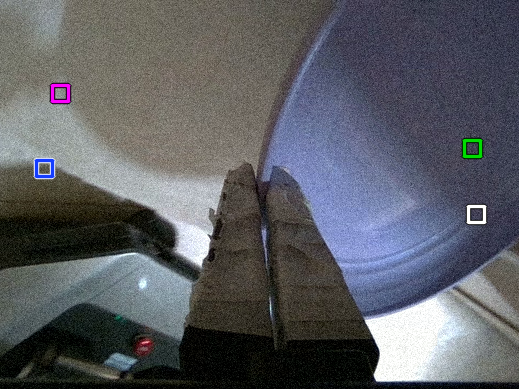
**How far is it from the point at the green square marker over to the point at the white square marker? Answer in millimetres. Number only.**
38

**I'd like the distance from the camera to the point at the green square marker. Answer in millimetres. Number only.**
206

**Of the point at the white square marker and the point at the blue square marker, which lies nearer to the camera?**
point at the white square marker

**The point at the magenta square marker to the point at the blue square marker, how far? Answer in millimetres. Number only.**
125

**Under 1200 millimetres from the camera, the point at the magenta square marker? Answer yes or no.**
Yes.

